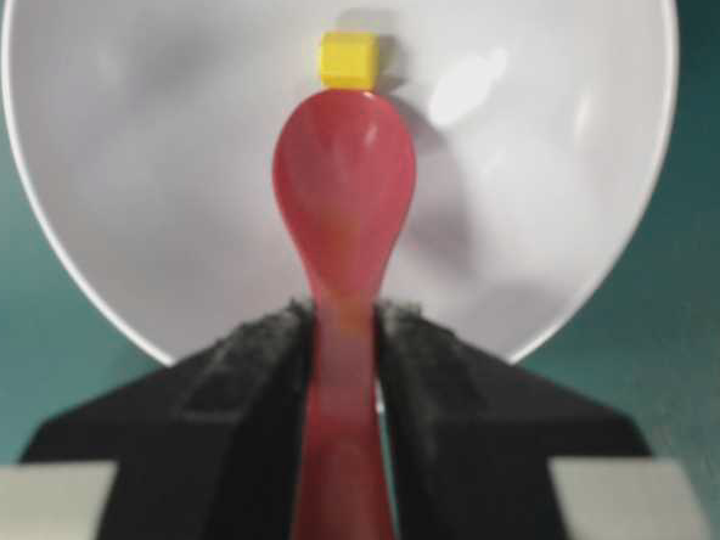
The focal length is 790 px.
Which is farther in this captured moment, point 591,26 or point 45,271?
point 45,271

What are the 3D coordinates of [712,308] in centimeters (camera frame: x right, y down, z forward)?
(10.0, 1.1, 22.4)

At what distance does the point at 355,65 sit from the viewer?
20.4cm

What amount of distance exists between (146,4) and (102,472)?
5.99 inches

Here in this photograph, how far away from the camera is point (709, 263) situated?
8.71 inches

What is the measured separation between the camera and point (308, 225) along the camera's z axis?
0.17 meters

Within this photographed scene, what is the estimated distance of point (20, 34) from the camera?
6.95 inches

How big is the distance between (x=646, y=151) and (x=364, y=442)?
0.08 m

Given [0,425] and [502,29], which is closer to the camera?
[502,29]

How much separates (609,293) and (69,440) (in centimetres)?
18.2

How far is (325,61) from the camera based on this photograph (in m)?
0.20

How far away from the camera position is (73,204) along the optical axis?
0.19 meters

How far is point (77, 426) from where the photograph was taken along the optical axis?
3.22 inches

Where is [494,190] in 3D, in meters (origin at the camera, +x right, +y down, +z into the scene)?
(0.034, -0.020, 0.202)

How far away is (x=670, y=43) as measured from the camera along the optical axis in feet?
0.50

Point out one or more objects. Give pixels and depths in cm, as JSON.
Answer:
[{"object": "red spoon", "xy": [343, 209], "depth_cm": 17.3}]

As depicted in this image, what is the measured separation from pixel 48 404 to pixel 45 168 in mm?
133

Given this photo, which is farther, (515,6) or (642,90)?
(515,6)
